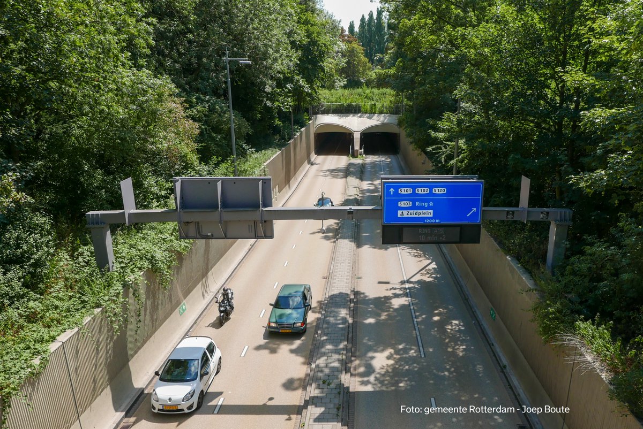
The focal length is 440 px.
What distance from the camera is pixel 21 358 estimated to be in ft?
31.2

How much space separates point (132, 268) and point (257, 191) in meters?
5.36

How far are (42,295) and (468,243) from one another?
12.2 m

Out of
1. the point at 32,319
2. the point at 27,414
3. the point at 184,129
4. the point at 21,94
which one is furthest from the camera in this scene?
the point at 184,129

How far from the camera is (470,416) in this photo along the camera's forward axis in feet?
42.4

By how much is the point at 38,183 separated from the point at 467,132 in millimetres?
18584

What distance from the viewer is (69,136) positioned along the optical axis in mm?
16797

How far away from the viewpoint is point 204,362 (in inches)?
557

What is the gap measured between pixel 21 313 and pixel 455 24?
1131 inches

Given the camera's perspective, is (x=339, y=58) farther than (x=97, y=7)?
Yes

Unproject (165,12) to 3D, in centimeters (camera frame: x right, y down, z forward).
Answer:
(-991, -1287, 2788)

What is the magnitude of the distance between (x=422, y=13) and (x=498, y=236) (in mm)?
18318

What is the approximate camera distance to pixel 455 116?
80.0 feet

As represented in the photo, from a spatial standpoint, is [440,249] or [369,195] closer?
[440,249]

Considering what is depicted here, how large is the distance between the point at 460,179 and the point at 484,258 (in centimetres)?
814

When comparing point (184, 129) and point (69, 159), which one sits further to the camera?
point (184, 129)

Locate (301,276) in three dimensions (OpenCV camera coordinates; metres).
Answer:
(-1.09, 3.36, 23.81)

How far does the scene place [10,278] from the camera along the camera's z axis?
1173 cm

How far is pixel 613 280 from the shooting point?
38.1ft

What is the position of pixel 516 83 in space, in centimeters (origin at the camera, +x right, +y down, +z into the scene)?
(823, -554, 1850)

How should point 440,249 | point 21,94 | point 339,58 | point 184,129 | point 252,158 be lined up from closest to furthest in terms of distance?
point 21,94, point 184,129, point 440,249, point 252,158, point 339,58

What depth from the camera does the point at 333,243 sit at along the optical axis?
95.1ft

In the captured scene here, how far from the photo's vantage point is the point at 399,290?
22.3 metres
